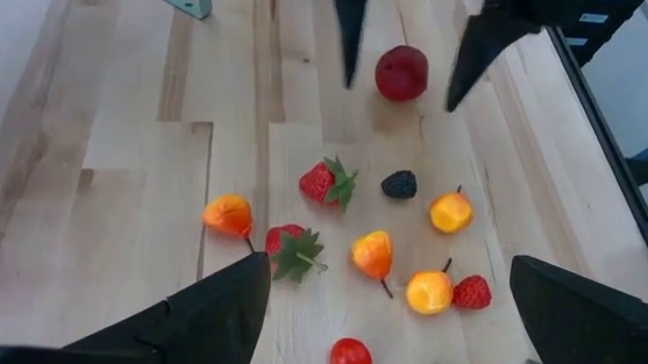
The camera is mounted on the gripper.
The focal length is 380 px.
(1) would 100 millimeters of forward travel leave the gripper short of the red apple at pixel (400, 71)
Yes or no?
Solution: yes
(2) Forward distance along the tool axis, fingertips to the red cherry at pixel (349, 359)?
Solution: 0.081 meters
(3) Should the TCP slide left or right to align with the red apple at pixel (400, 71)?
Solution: right
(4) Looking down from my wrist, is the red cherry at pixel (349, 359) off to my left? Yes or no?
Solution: yes
